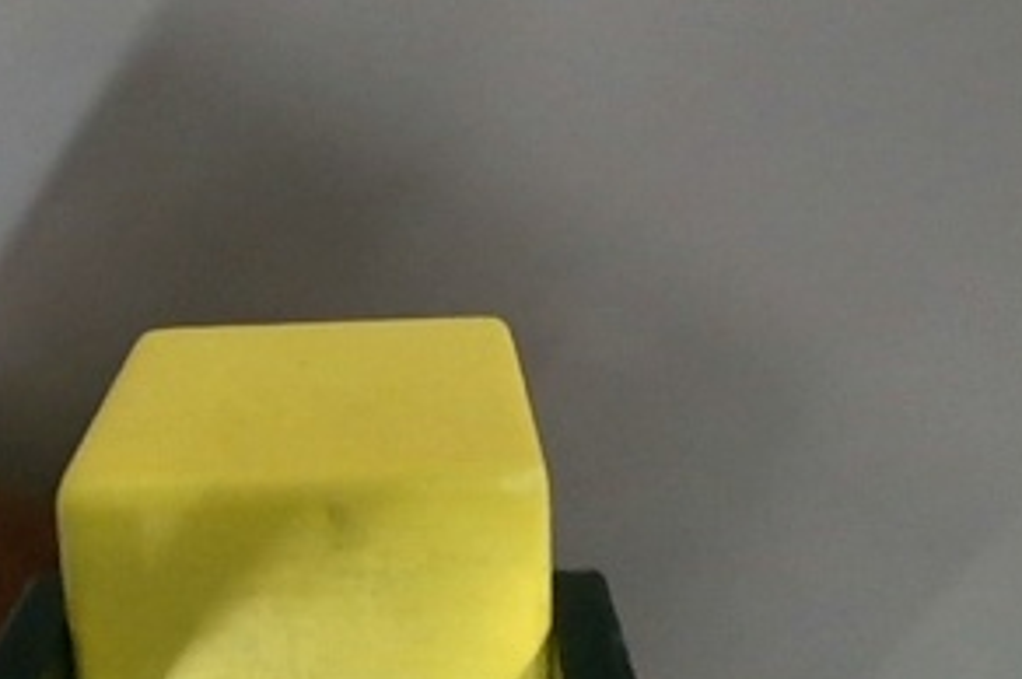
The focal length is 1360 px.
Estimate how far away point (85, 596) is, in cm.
13.8
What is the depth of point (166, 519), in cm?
13.6
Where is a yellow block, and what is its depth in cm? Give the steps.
Location: (302, 505)
Edges: (70, 616), (546, 602)
Size in pixels = √((546 - 70)² + (616 - 602)²) = 476 px
True size ≈ 4.8 cm
Depth = focal length · true size / size in pixels = 1360 · 4.8 / 476 = 13.7 cm
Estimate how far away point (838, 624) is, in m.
0.497
